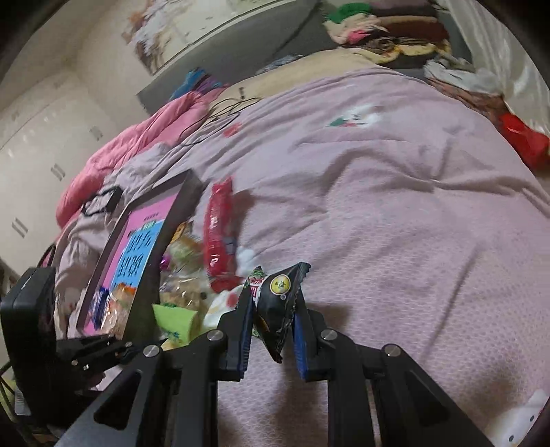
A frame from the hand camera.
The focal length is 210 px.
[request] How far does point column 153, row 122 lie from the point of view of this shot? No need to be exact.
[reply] Approx. 81 centimeters.
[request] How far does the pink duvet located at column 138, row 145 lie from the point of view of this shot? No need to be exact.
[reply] Approx. 77 centimeters.
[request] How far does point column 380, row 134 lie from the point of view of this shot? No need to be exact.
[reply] Approx. 18 centimeters.
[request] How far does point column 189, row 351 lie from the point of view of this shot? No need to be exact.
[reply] Approx. 7 centimeters.
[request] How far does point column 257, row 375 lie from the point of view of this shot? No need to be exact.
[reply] Approx. 12 centimeters.
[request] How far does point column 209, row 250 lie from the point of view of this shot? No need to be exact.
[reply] Approx. 18 centimeters.
